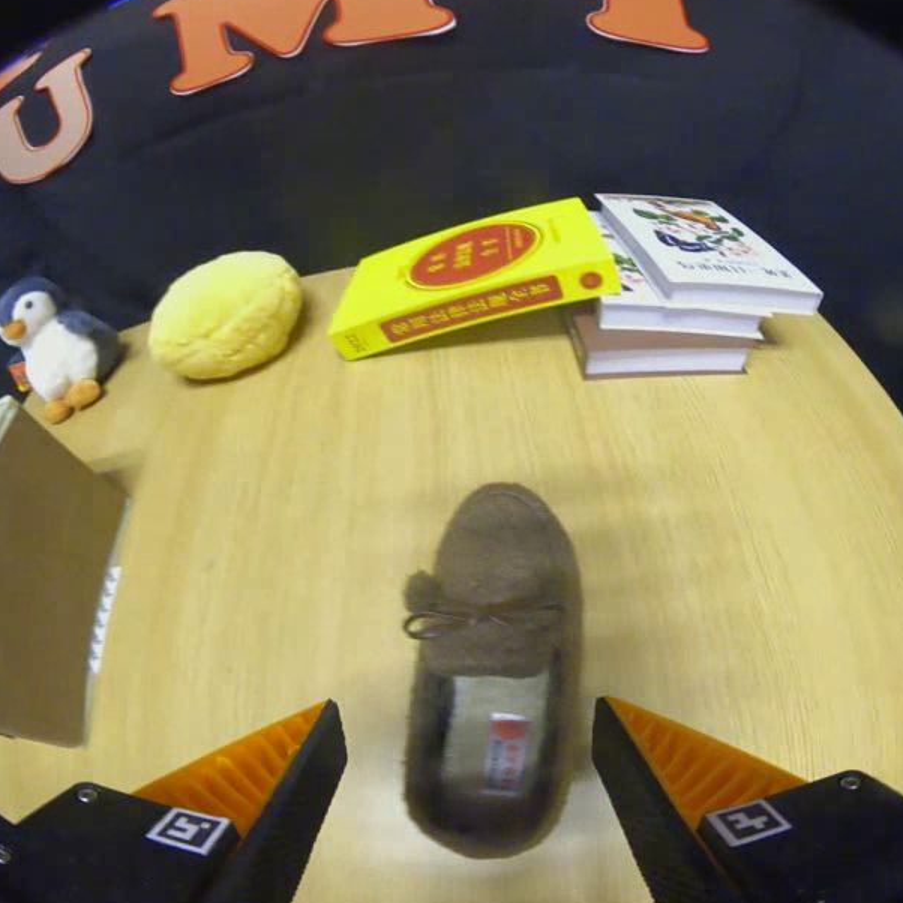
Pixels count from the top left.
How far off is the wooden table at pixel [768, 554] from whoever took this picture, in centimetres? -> 28.8 centimetres.
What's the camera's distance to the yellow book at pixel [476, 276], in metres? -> 0.380 metres.
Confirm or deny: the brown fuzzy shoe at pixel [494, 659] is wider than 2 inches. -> Yes.
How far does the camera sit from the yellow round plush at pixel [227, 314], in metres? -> 0.385 metres.
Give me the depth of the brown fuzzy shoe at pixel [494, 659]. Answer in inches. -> 8.0 inches.
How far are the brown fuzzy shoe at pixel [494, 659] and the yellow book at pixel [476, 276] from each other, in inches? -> 13.9 inches.
